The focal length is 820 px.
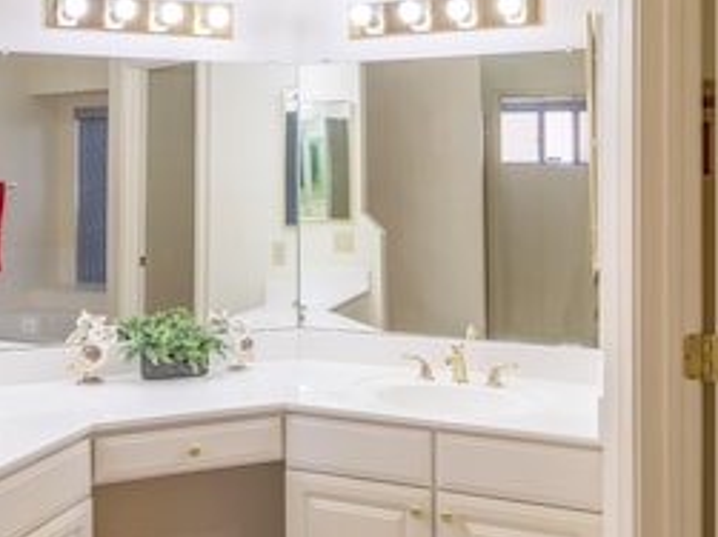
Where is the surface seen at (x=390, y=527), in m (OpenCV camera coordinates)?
(0.07, 0.71, 2.40)

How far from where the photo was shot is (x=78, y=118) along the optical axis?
8.46 ft

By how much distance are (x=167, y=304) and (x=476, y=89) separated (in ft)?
4.14

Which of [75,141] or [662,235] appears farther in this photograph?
[75,141]

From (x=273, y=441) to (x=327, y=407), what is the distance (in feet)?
0.65

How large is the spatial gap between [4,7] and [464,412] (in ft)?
6.11

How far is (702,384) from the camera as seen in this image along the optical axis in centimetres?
175

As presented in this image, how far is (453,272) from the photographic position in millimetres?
2829

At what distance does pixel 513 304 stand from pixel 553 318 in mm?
126

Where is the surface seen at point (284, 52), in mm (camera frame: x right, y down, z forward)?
(-273, -768, 2844)

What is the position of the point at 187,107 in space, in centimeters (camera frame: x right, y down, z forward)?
(-61, -57, 276)

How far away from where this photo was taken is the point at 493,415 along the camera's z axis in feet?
7.91

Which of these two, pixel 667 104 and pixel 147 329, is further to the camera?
pixel 147 329

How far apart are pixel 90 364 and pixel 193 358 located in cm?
33

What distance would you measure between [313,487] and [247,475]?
0.51 metres

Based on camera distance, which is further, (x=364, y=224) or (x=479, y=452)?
(x=364, y=224)

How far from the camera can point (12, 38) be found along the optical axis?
2.41m

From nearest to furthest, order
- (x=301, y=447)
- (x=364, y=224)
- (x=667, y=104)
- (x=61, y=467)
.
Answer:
(x=667, y=104) → (x=61, y=467) → (x=301, y=447) → (x=364, y=224)

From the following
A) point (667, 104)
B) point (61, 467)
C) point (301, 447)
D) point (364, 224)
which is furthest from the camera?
point (364, 224)

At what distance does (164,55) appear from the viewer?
2711 mm

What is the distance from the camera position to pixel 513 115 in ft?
8.99

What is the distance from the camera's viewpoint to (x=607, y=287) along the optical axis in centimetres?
177

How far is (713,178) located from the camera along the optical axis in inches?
70.9
